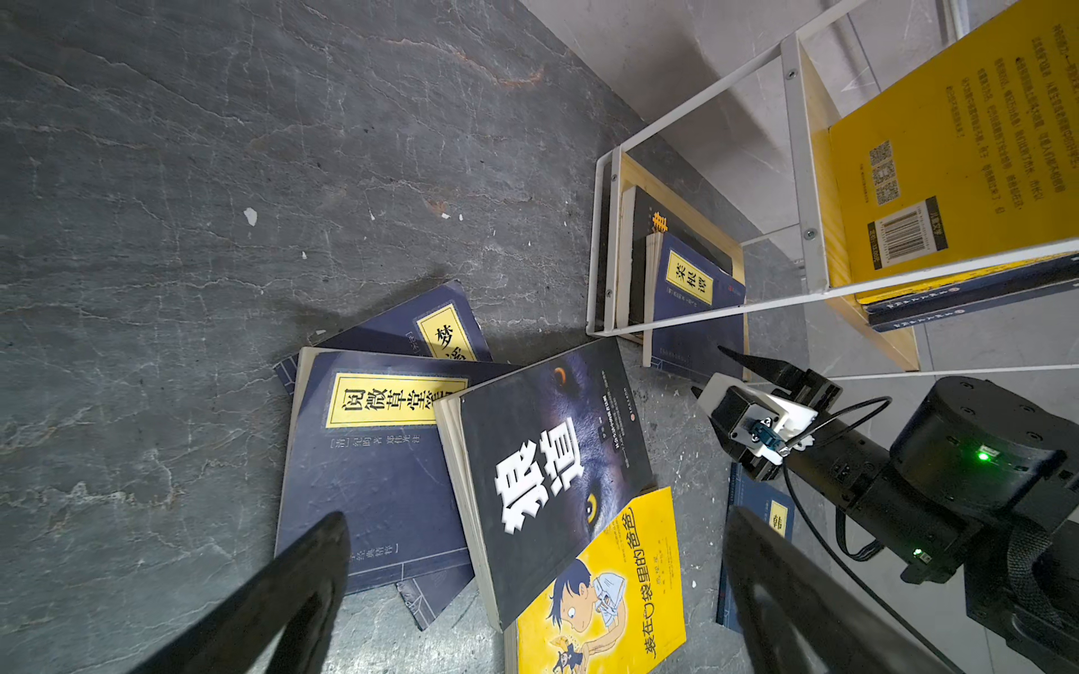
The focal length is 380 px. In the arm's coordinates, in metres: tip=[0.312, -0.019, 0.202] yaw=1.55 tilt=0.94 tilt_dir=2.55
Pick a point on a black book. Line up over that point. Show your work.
Black book: at (541, 433)
Going straight down, the gripper lands at: (363, 481)
Error right in the picture ≈ 0.122 m
Error up in the picture ≈ 0.026 m
Picture right, in the arm's axes = (cos(yaw), sin(yaw)) = (cos(1.55), sin(1.55)) = (0.021, 1.000)
Picture up, in the arm's axes = (-sin(yaw), cos(yaw)) = (-1.000, 0.021)
Move = error right × picture right + error up × picture up = 0.122 × (0.021, 1.000) + 0.026 × (-1.000, 0.021) = (-0.023, 0.123) m
Goal = tip + move = (0.312, -0.019) + (-0.023, 0.123) = (0.289, 0.104) m
Length of the move = √((-0.023)² + 0.123²) = 0.125 m
Lined up before the move (within 0.02 m)? 0.125 ≥ 0.02, so no
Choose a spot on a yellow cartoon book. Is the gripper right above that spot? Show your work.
Yellow cartoon book: at (604, 621)
Going straight down, the gripper lands at: (363, 481)
Error right in the picture ≈ 0.212 m
Error up in the picture ≈ -0.119 m
Picture right, in the arm's axes = (cos(yaw), sin(yaw)) = (cos(1.55), sin(1.55)) = (0.021, 1.000)
Picture up, in the arm's axes = (-sin(yaw), cos(yaw)) = (-1.000, 0.021)
Move = error right × picture right + error up × picture up = 0.212 × (0.021, 1.000) + (-0.119) × (-1.000, 0.021) = (0.123, 0.210) m
Goal = tip + move = (0.312, -0.019) + (0.123, 0.210) = (0.435, 0.191) m
Length of the move = √(0.123² + 0.210²) = 0.243 m
Lined up (within 0.02 m)? 0.243 ≥ 0.02, so no
